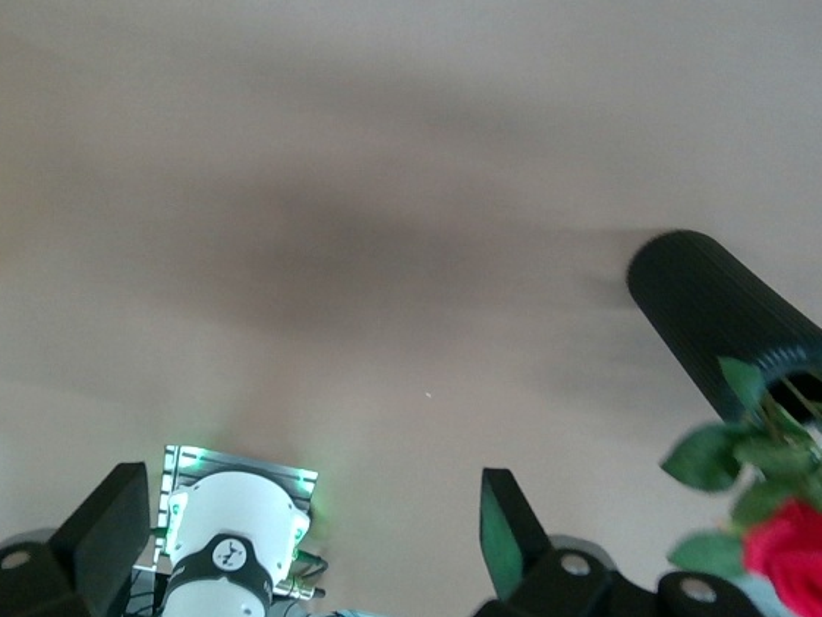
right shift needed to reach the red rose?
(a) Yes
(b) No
a
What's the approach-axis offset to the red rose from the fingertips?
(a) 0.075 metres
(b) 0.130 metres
b
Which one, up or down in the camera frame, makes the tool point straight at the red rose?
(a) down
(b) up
a
